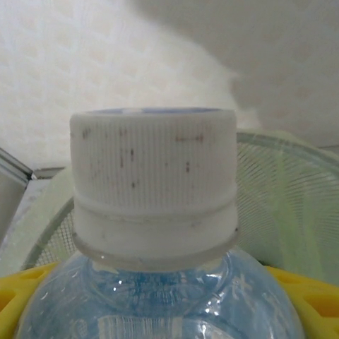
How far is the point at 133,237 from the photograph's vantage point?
0.196ft

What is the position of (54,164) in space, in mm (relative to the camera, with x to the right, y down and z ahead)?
(-300, -14, 709)

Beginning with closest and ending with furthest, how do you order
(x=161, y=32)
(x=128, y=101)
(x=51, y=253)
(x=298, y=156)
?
1. (x=298, y=156)
2. (x=51, y=253)
3. (x=161, y=32)
4. (x=128, y=101)

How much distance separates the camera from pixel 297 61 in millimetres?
349

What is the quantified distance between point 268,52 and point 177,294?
13.86 inches

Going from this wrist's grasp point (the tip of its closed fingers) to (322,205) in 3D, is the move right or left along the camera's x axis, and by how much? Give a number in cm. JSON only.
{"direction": "right", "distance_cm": 10.4}

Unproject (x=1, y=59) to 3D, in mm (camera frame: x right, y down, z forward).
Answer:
(-258, -170, 415)

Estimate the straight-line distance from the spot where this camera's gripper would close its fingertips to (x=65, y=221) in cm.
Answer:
15.5

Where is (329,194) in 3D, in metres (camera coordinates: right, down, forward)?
(0.099, 0.016, 0.174)

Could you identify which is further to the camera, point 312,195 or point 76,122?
point 312,195

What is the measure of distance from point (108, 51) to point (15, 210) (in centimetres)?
57.5

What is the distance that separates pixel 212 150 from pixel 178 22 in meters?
0.314

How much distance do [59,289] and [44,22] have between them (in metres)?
0.380

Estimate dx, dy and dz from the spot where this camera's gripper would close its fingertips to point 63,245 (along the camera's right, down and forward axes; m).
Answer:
(-0.085, 0.026, 0.134)

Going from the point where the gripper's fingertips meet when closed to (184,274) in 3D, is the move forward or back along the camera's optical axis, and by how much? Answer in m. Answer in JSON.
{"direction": "back", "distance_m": 0.031}

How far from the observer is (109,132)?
56 millimetres

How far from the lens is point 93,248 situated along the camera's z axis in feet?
0.210

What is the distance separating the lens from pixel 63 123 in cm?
54.2

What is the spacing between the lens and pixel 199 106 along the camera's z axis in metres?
0.446

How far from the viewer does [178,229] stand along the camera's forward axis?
0.197 feet

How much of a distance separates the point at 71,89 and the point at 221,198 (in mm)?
446

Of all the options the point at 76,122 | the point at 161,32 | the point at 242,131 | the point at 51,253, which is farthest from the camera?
the point at 161,32

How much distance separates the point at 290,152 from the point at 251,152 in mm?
27

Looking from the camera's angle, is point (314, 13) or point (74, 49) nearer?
point (314, 13)

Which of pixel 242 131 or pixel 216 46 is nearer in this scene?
pixel 242 131

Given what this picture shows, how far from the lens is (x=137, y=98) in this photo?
44.8cm

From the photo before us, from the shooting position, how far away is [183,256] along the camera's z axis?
0.061 m
